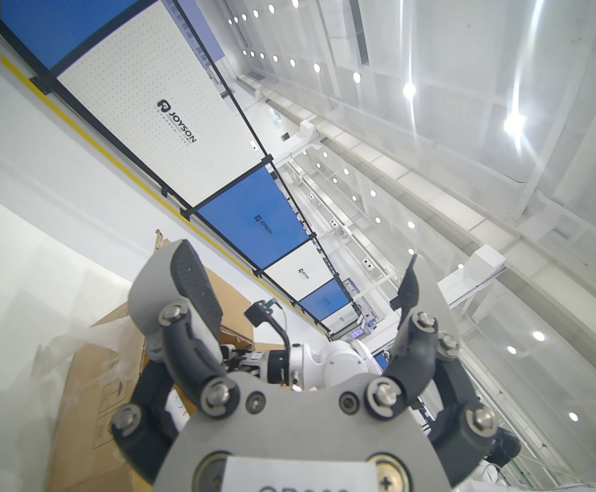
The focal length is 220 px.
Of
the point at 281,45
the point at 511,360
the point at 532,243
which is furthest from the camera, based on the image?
the point at 281,45

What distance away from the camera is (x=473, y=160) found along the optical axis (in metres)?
5.407

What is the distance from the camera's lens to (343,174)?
869.9cm

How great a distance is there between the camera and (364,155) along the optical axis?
7.933 meters

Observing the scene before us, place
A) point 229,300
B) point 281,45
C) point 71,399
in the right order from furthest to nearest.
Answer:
point 281,45 → point 229,300 → point 71,399

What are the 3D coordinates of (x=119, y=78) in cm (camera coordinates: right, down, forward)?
(-142.3, -128.4, 158.4)

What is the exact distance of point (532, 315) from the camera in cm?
513.5

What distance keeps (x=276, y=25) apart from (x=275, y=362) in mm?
10606

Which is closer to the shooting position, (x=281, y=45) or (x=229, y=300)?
(x=229, y=300)

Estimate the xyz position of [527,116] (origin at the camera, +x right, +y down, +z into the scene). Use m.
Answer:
(4.361, -2.533, 3.908)

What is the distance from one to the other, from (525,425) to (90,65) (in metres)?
10.926

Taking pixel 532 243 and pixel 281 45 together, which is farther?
pixel 281 45

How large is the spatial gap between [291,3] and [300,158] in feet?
15.856

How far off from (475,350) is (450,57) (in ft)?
27.148

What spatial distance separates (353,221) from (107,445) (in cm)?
848.9

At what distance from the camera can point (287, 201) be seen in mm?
2998

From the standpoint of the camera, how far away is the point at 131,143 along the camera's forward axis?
6.182ft

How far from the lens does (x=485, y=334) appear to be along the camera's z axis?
6.988 metres

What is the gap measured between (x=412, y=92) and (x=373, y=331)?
6.344 m

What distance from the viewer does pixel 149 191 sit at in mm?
2060

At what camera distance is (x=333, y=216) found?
26.393ft

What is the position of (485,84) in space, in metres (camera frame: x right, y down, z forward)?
(3.712, -3.315, 4.188)

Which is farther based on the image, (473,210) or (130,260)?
(473,210)
